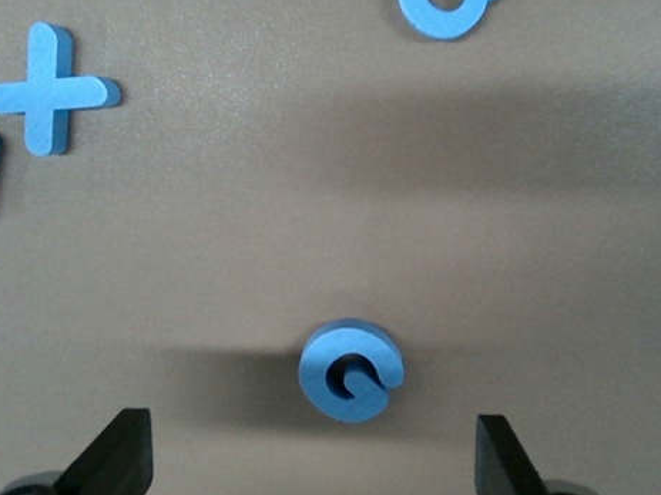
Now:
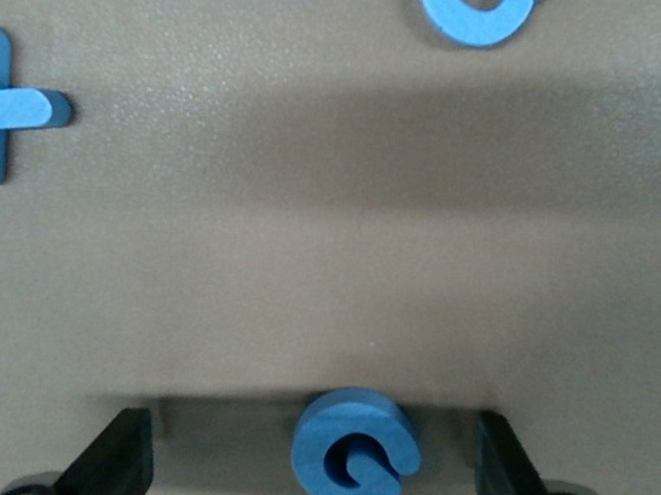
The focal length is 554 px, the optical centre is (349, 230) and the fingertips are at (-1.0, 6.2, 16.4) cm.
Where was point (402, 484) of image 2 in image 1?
[389, 395]
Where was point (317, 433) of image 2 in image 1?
[319, 354]
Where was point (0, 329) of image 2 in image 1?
[62, 273]
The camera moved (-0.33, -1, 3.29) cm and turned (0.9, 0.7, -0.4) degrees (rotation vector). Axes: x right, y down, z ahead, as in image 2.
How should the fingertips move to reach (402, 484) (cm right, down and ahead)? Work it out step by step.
In image 1: (389, 395)
Lens distortion: small
Without the rotation = (389, 395) rotated by (-0.9, -0.7, 0.4) degrees = (381, 405)
Parallax in y = 405 - 484 = -79 px
Pixels from centre = 405 - 230 = 175 px
Depth = (focal length * move down - pixels from centre * move ahead) / parallax = (554 * (-1) - 175 * 3.29) / (-79) = (-554 - 575.75) / (-79) = -1129.75 / (-79) = 14.3 cm
Right of the camera = (x - centre x) * depth / focal length = (402 - 349) * 14.3 / 554 = 1.4 cm
Down from the camera = (y - centre y) * depth / focal length = (484 - 230) * 14.3 / 554 = 6.6 cm
From the fingertips = (right, down, depth) - fingertips = (1.4, 6.6, 14.3) - (-1.0, 6.2, 16.4) = (2.4, 0.4, -2.1) cm
Between the fingers? maybe
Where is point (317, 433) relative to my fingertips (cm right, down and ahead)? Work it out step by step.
In image 1: (319, 354)
Lens distortion: small
Without the rotation = (319, 354) rotated by (-0.9, -0.7, 0.4) degrees = (311, 363)
Parallax in y = 363 - 433 = -70 px
Pixels from centre = 363 - 230 = 133 px
Depth = (focal length * move down - pixels from centre * move ahead) / parallax = (554 * (-1) - 133 * 3.29) / (-70) = (-554 - 437.57) / (-70) = -991.57 / (-70) = 14.2 cm
Right of the camera = (x - centre x) * depth / focal length = (317 - 349) * 14.2 / 554 = -0.8 cm
Down from the camera = (y - centre y) * depth / focal length = (433 - 230) * 14.2 / 554 = 5.2 cm
From the fingertips = (right, down, depth) - fingertips = (-0.8, 5.2, 14.2) - (-1.0, 6.2, 16.4) = (0.2, -1.0, -2.2) cm
Between the fingers? maybe
